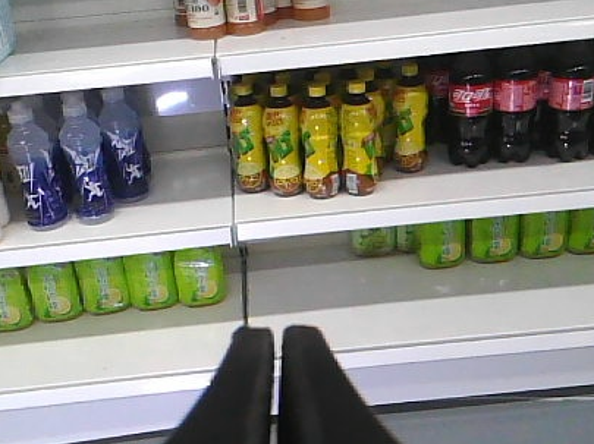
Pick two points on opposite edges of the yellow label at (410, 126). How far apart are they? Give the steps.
True span: about 12.5 cm
Endpoints: (410, 88), (410, 154)
Apparent span = 154 - 88 = 66 px
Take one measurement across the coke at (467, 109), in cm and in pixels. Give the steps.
True span: about 7.6 cm
Endpoints: (449, 109), (492, 109)
Apparent span = 492 - 449 = 43 px
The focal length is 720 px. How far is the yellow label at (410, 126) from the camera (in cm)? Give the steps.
Depth = focal length * true span / apparent span = 720 * 12.5 / 66 = 136.4 cm
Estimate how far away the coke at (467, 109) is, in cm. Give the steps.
Depth = focal length * true span / apparent span = 720 * 7.6 / 43 = 127.3 cm
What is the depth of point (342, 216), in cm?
124.7
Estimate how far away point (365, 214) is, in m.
1.246
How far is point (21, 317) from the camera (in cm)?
146.2
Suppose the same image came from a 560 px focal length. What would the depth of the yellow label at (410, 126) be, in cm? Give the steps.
Depth = focal length * true span / apparent span = 560 * 12.5 / 66 = 106.1 cm
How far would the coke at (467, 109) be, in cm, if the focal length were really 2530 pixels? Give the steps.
Depth = focal length * true span / apparent span = 2530 * 7.6 / 43 = 447.2 cm
